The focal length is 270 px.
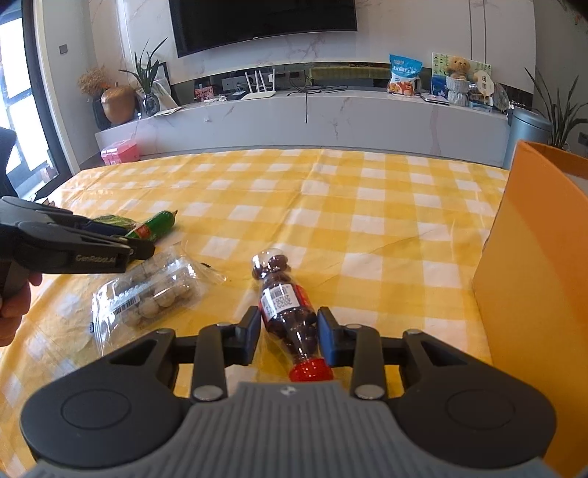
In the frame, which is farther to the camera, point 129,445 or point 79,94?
point 79,94

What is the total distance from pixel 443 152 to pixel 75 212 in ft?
5.175

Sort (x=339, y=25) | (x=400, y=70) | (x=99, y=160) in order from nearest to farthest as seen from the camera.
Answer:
(x=339, y=25)
(x=400, y=70)
(x=99, y=160)

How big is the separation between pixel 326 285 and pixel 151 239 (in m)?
0.170

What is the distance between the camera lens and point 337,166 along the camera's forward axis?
13.40 inches

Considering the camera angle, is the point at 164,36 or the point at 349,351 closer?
the point at 349,351

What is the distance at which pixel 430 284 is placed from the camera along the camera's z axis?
7.17 inches

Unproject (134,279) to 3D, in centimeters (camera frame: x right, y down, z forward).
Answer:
(-12.4, 2.4, 19.4)

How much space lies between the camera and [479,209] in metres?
0.245

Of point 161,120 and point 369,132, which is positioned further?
point 161,120

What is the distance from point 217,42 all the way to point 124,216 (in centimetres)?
163.2

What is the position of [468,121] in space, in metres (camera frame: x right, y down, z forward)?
(0.935, -0.668, 1.112)

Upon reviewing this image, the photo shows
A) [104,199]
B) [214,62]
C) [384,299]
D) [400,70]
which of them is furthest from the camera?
[214,62]

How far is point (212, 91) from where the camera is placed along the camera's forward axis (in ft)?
5.471

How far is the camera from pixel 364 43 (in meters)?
1.214

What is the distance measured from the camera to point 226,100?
1508 mm

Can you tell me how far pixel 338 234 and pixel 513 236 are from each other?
0.478ft

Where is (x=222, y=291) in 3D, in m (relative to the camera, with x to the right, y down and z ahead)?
(-0.051, 0.031, 0.199)

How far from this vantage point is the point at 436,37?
3.410 feet

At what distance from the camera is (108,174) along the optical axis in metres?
0.461

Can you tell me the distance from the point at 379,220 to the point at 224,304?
0.156 m

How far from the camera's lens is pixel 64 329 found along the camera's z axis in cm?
17.4

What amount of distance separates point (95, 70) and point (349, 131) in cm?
222.1
